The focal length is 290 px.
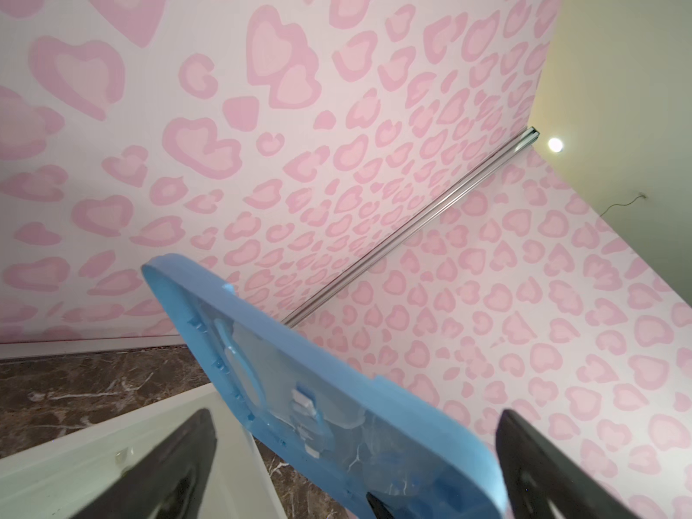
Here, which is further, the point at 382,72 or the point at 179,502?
the point at 382,72

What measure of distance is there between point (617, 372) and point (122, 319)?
104.4 centimetres

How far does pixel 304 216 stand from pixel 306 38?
0.974 feet

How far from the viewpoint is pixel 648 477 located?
2.033ft

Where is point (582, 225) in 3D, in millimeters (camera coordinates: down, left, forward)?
(-82, -609, 732)

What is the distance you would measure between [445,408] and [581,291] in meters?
0.446

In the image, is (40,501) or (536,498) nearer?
(536,498)

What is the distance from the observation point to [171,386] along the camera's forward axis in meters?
0.554

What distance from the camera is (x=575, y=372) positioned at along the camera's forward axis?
0.694 metres

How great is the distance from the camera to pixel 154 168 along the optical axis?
13.37 inches

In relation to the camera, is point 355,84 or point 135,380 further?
point 135,380

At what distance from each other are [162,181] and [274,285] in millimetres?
401

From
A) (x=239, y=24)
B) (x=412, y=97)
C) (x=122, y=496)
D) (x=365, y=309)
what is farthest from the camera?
(x=365, y=309)

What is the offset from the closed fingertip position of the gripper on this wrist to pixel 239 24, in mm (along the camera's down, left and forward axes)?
(-259, 102, 183)

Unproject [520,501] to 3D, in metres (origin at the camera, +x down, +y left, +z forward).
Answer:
(0.063, -0.049, 0.080)

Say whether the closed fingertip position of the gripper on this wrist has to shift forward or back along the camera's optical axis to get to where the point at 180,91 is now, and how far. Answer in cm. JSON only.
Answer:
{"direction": "forward", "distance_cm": 20.0}

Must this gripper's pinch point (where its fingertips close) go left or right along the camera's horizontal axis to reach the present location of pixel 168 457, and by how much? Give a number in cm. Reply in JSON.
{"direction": "left", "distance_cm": 4.6}

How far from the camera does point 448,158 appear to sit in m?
0.703

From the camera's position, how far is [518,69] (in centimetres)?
57.4

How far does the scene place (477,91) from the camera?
56.1 centimetres

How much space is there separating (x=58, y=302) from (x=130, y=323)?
13.3 centimetres

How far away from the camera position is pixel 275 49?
12.27 inches

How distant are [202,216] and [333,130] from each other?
22.9 centimetres

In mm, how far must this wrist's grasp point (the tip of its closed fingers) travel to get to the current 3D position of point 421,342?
783

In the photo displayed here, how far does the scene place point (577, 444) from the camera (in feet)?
2.202

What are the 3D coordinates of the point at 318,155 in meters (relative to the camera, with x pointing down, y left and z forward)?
(-0.156, 0.044, 0.466)

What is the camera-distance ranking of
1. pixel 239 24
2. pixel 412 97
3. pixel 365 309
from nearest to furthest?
pixel 239 24 < pixel 412 97 < pixel 365 309
